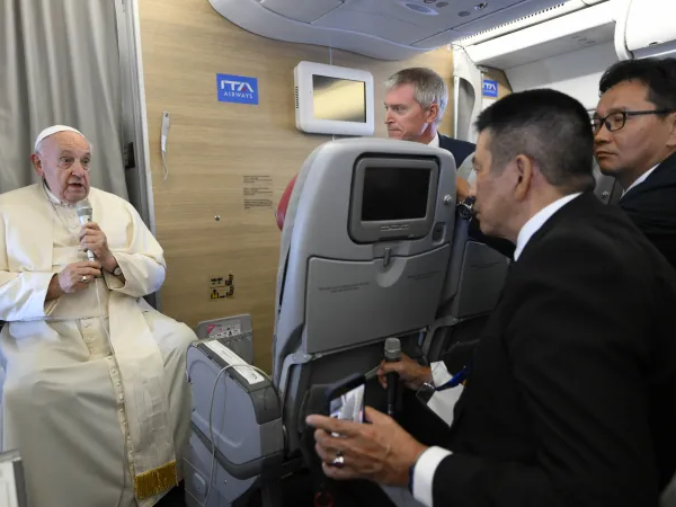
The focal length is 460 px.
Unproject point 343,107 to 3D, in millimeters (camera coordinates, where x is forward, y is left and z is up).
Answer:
(3702, -39, 1161)

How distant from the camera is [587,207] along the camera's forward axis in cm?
97

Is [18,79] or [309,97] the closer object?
[18,79]

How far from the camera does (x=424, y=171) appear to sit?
1.59 m

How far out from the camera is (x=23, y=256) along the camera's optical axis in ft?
7.45

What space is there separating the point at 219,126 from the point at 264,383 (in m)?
2.12

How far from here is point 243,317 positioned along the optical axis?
3309mm

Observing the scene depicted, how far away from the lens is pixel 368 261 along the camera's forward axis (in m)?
1.53

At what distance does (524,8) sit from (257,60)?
1.77 metres

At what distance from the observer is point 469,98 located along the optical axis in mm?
4584

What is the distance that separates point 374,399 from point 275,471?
1.48 feet

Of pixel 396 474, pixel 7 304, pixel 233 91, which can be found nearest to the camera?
pixel 396 474

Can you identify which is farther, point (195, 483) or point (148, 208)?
point (148, 208)

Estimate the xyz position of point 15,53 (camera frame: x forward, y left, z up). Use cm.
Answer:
(250, 177, 110)

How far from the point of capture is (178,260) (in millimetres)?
3018

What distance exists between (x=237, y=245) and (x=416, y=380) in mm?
1917

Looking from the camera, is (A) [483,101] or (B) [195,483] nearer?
(B) [195,483]

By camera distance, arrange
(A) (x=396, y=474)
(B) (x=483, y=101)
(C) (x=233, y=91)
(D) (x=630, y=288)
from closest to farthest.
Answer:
(D) (x=630, y=288) → (A) (x=396, y=474) → (C) (x=233, y=91) → (B) (x=483, y=101)

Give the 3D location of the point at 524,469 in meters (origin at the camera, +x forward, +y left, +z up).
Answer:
(0.85, -0.34, -0.39)

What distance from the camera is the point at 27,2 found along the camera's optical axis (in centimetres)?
250

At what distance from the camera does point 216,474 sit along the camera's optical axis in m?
1.74

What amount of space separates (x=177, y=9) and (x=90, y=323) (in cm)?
200

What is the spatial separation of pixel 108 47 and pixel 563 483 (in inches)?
126
